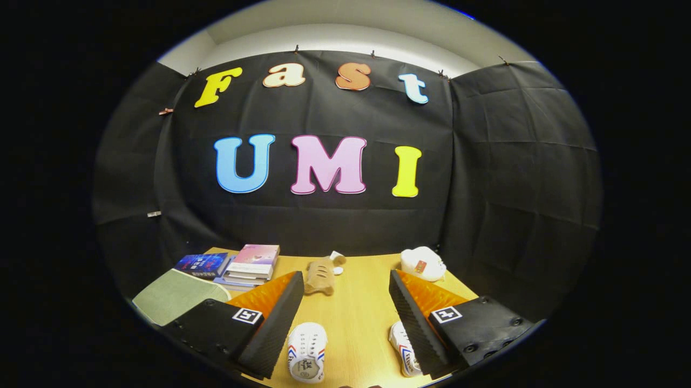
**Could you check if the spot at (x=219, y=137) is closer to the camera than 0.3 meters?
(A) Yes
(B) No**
B

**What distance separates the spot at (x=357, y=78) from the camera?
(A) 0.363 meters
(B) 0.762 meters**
B

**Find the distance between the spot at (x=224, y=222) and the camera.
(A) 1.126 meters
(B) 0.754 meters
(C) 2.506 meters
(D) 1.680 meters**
B

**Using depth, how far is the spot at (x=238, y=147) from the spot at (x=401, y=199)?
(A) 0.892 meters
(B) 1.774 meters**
A

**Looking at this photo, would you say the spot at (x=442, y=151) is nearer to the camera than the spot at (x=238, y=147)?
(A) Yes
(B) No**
B

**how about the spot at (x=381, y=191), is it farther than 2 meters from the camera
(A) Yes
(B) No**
B

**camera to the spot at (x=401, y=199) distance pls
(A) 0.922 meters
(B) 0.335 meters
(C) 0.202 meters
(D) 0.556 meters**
A

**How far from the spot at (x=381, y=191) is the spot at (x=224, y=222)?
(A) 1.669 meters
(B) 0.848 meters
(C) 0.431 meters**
B

